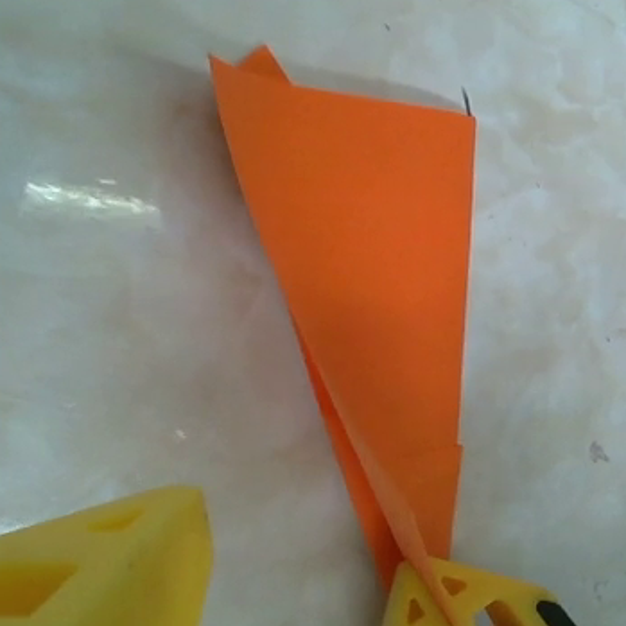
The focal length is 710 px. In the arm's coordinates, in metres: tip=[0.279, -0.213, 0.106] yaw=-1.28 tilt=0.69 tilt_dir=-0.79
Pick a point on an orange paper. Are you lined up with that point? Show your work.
Orange paper: pixel (354, 180)
Where the gripper would land if it went straight down: (194, 361)
Gap right in the image ≈ 0.041 m
Gap up in the image ≈ 0.043 m
Image right, in the arm's axes = (cos(yaw), sin(yaw)) = (cos(-1.28), sin(-1.28)) = (0.287, -0.958)
Image up, in the arm's axes = (-sin(yaw), cos(yaw)) = (0.958, 0.287)
Move = gap right × image right + gap up × image up = 0.041 × (0.287, -0.958) + 0.043 × (0.958, 0.287) = (0.053, -0.027) m
New position = tip + move = (0.279, -0.213) + (0.053, -0.027) = (0.332, -0.240) m
Distance to move = √(0.053² + (-0.027)²) = 0.059 m
Lined up (within 0.02 m)? 0.059 ≥ 0.02, so no
